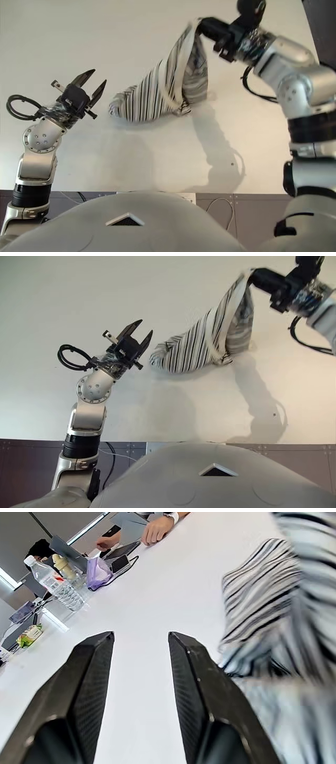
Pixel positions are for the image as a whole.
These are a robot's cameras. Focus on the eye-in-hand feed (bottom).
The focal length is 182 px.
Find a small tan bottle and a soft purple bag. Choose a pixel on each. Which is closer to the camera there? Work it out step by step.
Small tan bottle: pixel (65, 565), depth ≈ 83.6 cm
Soft purple bag: pixel (97, 573), depth ≈ 72.0 cm
Compare the depths: 72.0 < 83.6
Closer to the camera: soft purple bag
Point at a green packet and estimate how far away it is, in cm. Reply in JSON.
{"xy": [29, 635], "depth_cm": 69.8}
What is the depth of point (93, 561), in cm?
73.1
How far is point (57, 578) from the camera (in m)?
0.614
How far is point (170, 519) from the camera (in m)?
0.719
